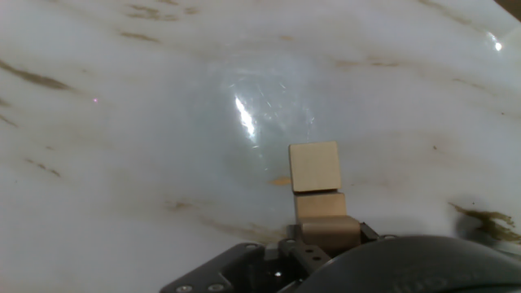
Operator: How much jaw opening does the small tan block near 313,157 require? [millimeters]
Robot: 30 mm
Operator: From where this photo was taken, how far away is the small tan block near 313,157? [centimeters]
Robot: 22.8 cm
